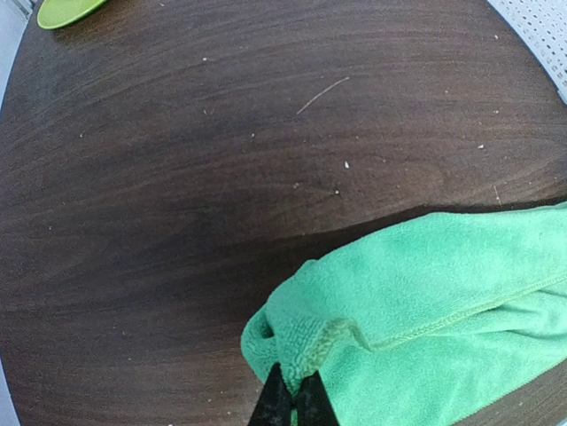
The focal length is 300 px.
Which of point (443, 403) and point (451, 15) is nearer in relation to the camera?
point (443, 403)

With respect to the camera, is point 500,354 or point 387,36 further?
point 387,36

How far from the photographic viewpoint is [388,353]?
181 millimetres

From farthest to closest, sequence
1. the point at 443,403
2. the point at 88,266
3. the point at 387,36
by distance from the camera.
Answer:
the point at 387,36
the point at 88,266
the point at 443,403

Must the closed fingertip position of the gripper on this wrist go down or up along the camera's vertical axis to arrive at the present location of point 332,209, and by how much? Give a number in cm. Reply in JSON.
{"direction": "up", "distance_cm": 6.1}

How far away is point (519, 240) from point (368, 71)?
0.183 meters

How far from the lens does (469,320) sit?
17.8 centimetres

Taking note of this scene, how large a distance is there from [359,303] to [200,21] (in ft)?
0.919

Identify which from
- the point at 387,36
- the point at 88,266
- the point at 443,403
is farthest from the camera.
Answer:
the point at 387,36

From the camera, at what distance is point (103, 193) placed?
0.206 m

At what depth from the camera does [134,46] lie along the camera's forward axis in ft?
0.756

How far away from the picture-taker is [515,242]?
0.184 meters

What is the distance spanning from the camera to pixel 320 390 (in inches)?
2.89

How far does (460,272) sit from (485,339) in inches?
2.31

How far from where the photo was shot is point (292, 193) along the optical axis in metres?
0.204

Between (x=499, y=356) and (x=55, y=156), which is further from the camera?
(x=55, y=156)

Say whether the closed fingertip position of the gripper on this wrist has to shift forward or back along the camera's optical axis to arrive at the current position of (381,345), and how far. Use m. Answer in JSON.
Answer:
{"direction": "forward", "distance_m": 0.084}

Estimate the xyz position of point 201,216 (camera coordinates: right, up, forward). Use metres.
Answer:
(-0.063, 0.004, 0.202)

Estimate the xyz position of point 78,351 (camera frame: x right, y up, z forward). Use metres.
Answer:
(-0.173, -0.105, 0.185)

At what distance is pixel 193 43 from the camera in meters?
0.228

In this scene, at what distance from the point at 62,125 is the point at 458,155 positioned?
0.355 meters

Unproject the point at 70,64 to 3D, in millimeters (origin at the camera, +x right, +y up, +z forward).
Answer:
(-239, 170, 231)

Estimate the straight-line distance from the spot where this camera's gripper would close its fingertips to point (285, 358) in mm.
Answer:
13

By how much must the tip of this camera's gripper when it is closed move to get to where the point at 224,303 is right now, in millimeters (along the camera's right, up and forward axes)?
(-46, -2, 99)

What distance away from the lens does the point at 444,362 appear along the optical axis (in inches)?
7.00

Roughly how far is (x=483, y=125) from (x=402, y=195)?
0.358 feet

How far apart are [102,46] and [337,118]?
0.257m
